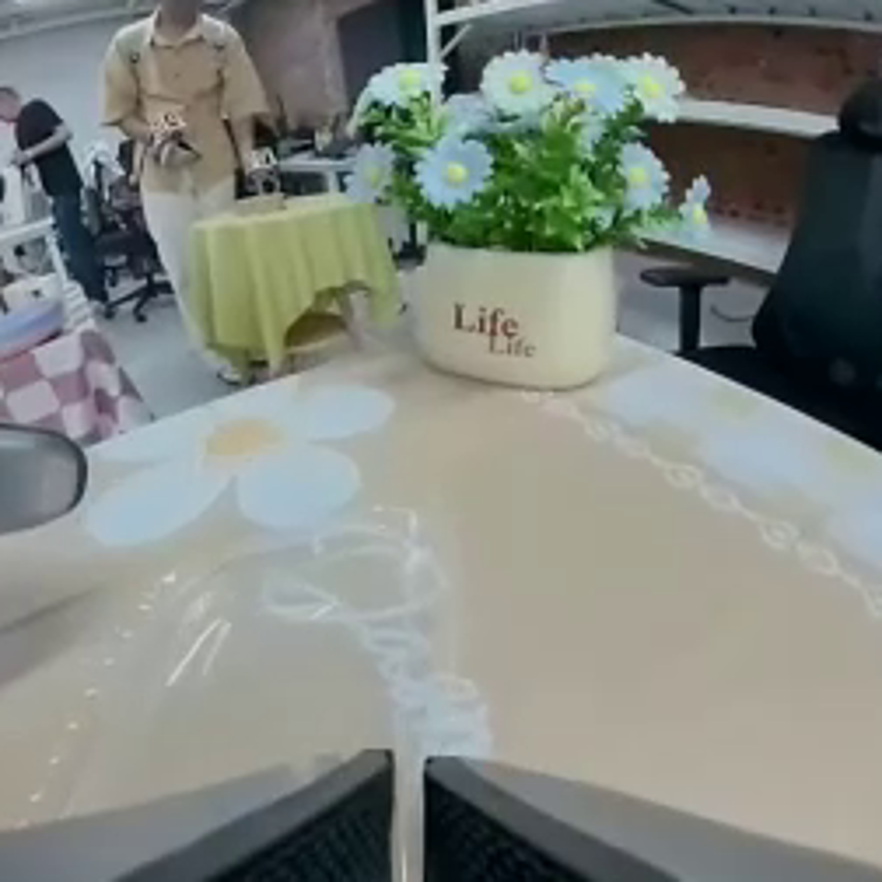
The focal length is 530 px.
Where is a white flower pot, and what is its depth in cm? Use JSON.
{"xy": [491, 316], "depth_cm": 28.2}
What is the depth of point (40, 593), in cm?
19.5
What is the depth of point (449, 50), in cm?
203.9
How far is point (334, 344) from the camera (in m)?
1.723
